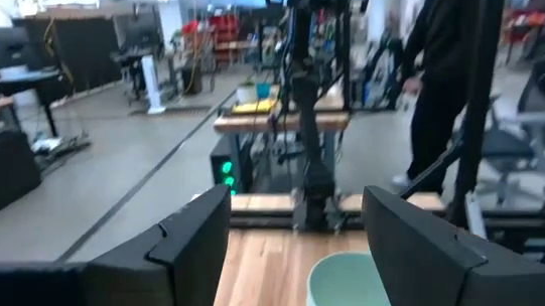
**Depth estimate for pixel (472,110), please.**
Looks like 0.71 meters.

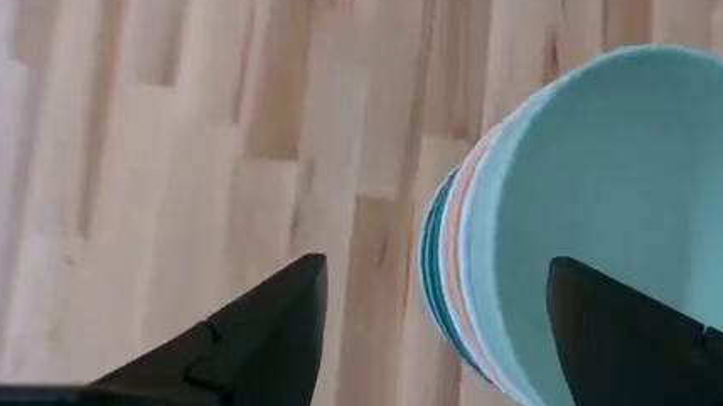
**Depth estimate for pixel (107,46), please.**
Looks like 0.40 meters.

